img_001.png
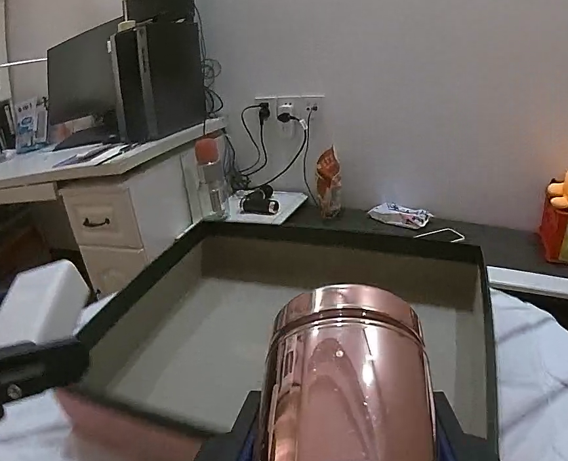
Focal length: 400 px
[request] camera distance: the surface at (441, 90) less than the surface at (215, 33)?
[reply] Yes
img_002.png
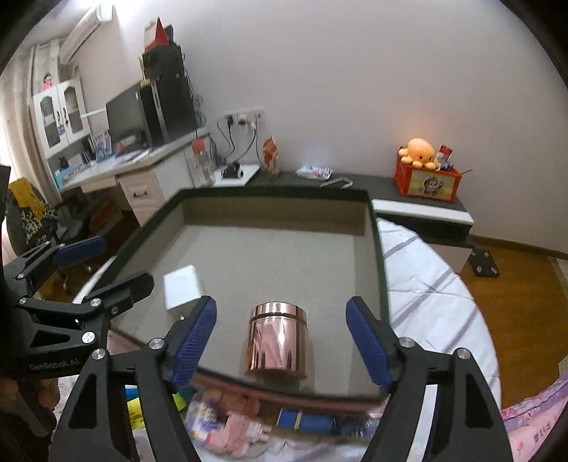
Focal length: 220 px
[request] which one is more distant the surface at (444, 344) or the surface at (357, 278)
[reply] The surface at (357, 278)
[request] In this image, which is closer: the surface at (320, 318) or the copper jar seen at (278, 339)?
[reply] The copper jar seen at (278, 339)
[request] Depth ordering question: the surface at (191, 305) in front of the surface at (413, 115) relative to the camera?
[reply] Yes
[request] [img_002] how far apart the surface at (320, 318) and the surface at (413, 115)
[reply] 46.1 in
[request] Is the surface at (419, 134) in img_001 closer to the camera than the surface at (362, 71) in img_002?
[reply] No
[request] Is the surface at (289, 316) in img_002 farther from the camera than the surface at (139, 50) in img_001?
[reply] No
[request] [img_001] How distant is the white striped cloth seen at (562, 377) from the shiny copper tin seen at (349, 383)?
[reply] 10.0 in
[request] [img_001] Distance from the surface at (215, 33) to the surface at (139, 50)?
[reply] 13.5 in
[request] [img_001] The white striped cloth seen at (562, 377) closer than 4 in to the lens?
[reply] No
